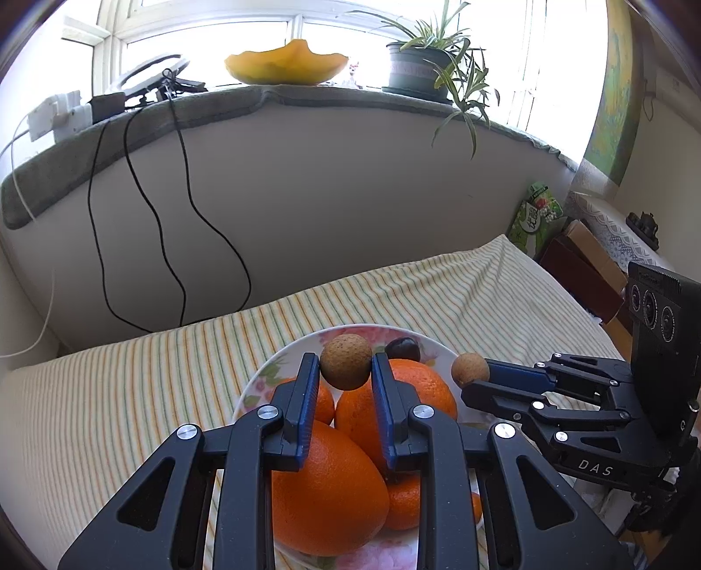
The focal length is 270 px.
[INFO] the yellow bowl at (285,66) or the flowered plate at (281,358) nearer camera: flowered plate
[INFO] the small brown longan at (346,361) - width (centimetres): 2
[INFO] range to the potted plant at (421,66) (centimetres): 34
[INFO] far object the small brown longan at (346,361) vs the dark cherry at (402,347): dark cherry
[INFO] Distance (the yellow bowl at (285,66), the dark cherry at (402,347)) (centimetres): 34
